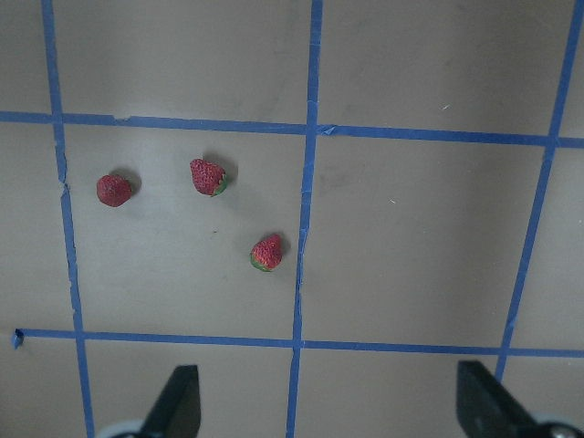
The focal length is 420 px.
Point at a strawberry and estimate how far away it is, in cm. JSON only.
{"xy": [210, 178], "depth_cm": 39.2}
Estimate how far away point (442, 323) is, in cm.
47.0
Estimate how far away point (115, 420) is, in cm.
50.5
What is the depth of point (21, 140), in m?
0.409
